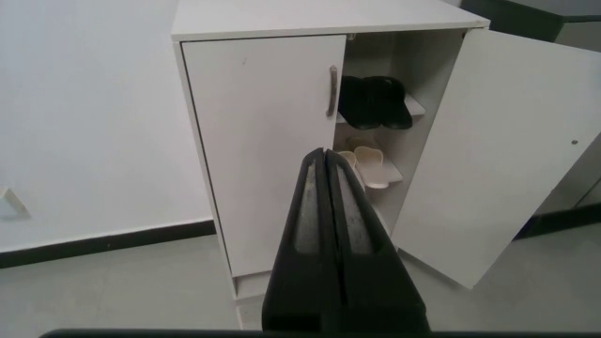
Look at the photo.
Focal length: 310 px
Give the depth of point (529, 157) relative to the camera. Reply in plain English. It's about 56.2 cm away.
I need to know which is nearer the camera, point (434, 290) or point (545, 236). Reply in plain English. Pretty sure it's point (434, 290).
Find the real distance, not the image one, between point (545, 236) and point (529, 157). Reply in plain English. Estimated: 80.7 cm.
closest to cam between point (429, 52) and point (156, 310)? Reply in plain English. Point (429, 52) sits closer.
Which is nearer to the camera, would you say: point (173, 36) or point (23, 22)? Reply in plain English. point (173, 36)
What's the 3D distance point (156, 310) to point (434, 290)? Reply in plain English. Close to 84.8 cm.
How far apart, point to point, are point (429, 52) and point (23, 22)? Reply in plain English. I get 80.8 cm.
